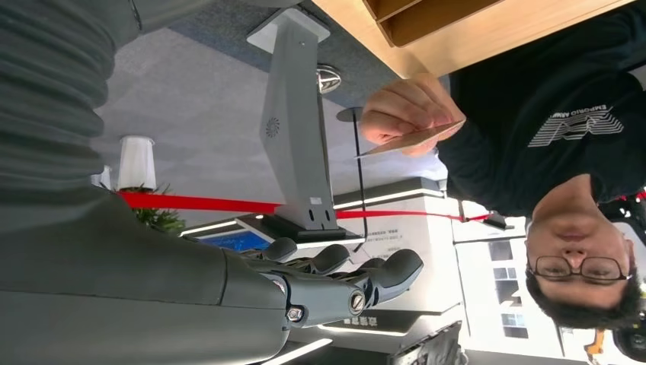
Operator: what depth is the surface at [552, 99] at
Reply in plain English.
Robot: About 66.2 centimetres from the camera.
